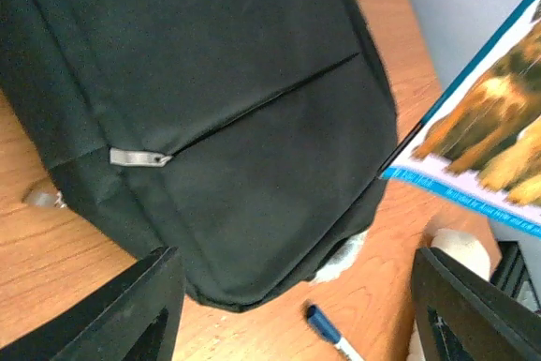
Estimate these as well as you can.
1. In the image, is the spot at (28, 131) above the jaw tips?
Yes
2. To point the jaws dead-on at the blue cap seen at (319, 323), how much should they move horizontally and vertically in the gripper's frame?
Right 1.9 cm / down 20.4 cm
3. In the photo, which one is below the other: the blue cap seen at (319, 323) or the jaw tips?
The blue cap seen at (319, 323)
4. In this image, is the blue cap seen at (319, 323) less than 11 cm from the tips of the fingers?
No
